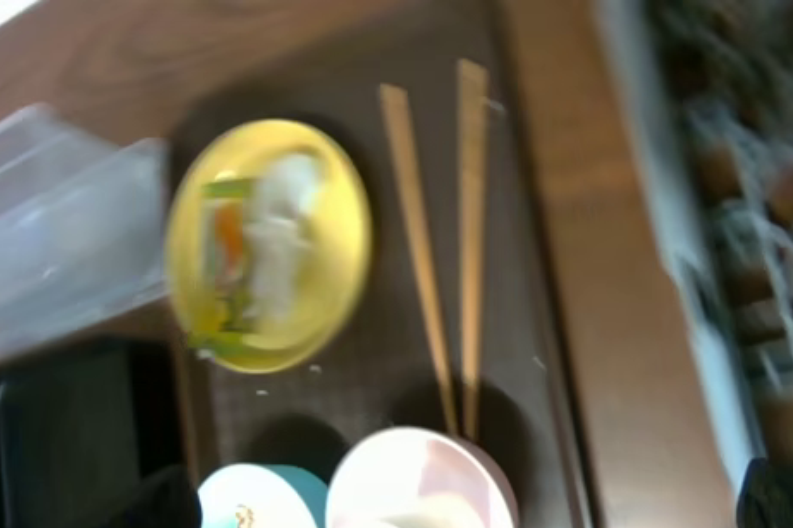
Query: Which way — right or left — should the gripper move to back off from the dark brown tray at [296, 413]?
(a) right
(b) left
Result: a
Query: If the light blue bowl at [243, 484] moves to the left, does it get farther from the gripper?
(a) Yes
(b) No
Result: a
